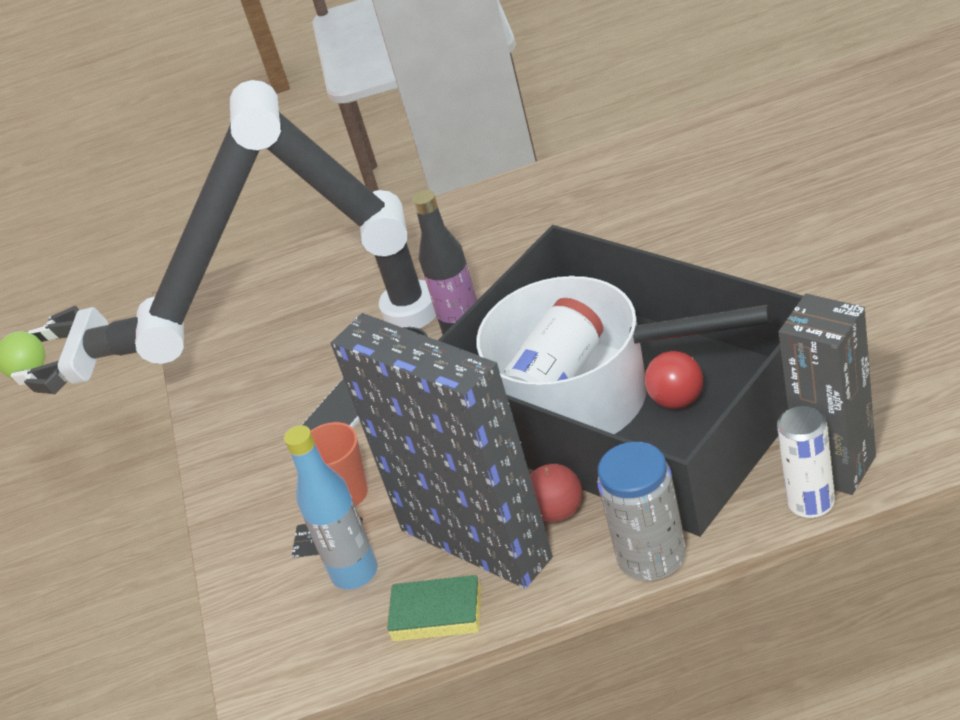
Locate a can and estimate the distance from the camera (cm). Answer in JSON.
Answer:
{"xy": [806, 461], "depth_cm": 170.4}

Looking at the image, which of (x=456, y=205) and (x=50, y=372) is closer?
(x=50, y=372)

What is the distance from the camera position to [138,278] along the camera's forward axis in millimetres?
3939

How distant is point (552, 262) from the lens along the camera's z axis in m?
2.10

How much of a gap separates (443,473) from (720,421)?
31.6 centimetres

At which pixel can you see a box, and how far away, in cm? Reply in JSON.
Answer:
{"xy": [445, 446], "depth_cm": 168.2}

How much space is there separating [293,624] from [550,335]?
466 millimetres

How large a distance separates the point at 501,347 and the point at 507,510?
1.183 ft

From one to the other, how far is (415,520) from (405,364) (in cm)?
28.3

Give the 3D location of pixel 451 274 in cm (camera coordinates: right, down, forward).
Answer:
(-3.8, -11.3, 205.5)

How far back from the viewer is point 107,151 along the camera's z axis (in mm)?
4447

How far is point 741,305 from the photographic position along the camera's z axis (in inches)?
76.59

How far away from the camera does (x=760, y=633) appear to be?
8.895 ft

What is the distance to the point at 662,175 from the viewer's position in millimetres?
2320

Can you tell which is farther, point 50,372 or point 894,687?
point 894,687

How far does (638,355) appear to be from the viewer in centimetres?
192.6

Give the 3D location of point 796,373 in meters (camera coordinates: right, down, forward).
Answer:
(0.345, 0.015, 1.696)

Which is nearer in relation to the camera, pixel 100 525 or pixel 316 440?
pixel 316 440

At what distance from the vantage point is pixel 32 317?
154.12 inches
